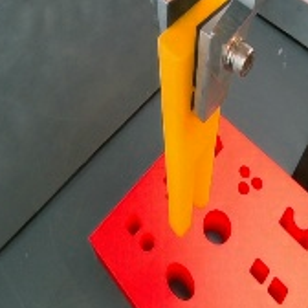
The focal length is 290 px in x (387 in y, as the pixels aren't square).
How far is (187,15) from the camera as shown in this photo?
0.451 feet

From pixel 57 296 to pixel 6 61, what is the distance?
24.3 cm

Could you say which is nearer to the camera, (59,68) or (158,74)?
(59,68)

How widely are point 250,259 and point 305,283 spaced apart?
0.064 meters

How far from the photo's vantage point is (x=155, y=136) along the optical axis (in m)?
0.485

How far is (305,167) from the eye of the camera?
1.283ft

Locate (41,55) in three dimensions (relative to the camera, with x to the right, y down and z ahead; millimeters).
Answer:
(-160, -105, 418)

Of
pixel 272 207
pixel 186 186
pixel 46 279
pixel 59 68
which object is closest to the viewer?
pixel 186 186

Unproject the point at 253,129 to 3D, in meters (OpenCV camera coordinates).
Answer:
(0.171, -0.032, 0.480)

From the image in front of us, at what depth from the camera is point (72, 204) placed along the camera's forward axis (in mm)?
440

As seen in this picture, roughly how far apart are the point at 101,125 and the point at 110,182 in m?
0.073

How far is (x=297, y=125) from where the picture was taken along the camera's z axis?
18.79 inches

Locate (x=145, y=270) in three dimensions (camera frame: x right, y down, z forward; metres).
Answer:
(-0.009, 0.102, 0.340)

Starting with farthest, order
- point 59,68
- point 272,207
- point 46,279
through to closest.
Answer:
point 59,68 > point 46,279 > point 272,207

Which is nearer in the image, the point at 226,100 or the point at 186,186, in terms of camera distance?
the point at 186,186

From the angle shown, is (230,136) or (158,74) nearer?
(230,136)

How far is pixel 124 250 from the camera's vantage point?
35.3 centimetres

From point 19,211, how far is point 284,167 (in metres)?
0.402

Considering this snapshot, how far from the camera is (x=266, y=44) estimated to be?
56.9cm

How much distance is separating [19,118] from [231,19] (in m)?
0.369

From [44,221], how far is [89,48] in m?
0.206

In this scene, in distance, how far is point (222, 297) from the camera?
0.321 meters

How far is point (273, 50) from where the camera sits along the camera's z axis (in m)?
0.561
